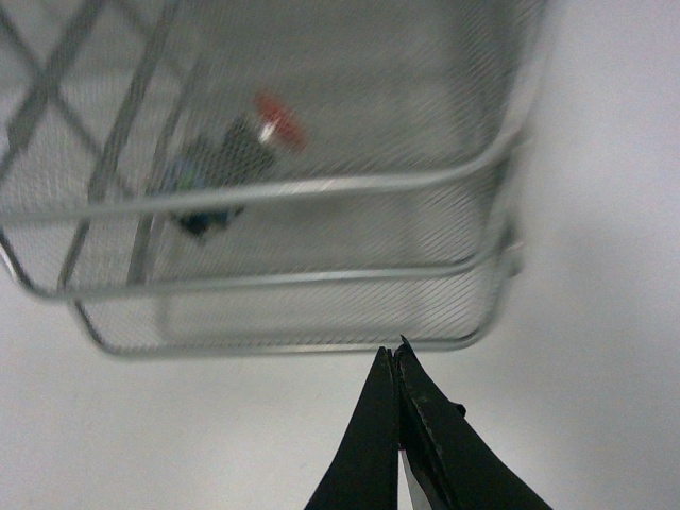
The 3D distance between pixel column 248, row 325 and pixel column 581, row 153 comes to 265 mm.
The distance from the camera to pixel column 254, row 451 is 253 mm.
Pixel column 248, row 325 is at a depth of 287 mm.
